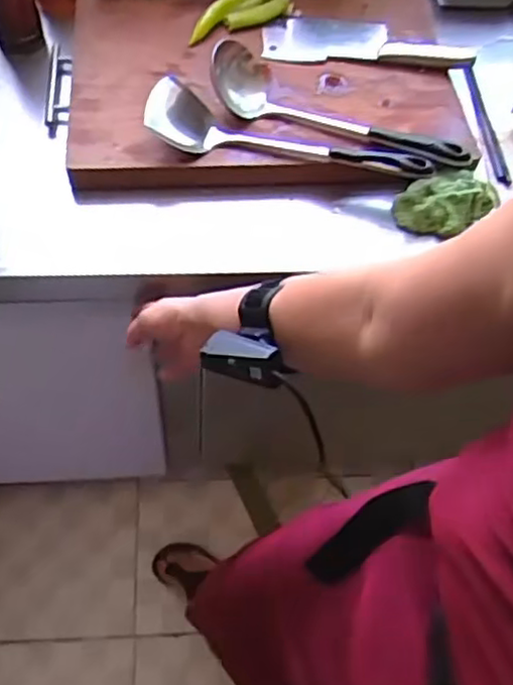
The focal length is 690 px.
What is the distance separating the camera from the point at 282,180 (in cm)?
80.5

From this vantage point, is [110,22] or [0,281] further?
[110,22]

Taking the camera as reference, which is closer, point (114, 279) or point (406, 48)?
point (114, 279)

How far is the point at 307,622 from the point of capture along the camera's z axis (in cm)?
68.0

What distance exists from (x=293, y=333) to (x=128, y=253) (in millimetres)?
346

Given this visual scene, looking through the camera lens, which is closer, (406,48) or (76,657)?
(406,48)

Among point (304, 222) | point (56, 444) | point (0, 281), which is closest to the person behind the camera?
point (0, 281)

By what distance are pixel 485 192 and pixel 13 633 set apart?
3.618 ft

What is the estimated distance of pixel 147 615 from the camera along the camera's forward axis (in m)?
1.309

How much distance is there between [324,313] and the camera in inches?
20.67

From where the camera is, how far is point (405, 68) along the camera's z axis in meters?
0.881

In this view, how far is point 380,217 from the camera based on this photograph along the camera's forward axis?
2.686 feet

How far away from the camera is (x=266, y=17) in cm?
90.4

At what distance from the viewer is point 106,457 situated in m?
1.188

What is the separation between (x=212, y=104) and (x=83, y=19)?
0.221 m

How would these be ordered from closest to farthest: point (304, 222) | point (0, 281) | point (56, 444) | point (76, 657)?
point (0, 281) → point (304, 222) → point (56, 444) → point (76, 657)

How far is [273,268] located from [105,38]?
0.371 meters

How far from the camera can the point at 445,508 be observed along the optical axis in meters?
0.357

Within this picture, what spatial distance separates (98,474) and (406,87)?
839 millimetres

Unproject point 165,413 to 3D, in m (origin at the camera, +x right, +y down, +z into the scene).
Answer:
(-0.151, 0.117, 1.148)

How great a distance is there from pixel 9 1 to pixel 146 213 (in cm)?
33.7

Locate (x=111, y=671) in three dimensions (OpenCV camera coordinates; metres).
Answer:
(-0.262, 0.591, 1.258)

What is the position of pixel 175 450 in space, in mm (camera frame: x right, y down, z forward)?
(-145, 193, 1242)
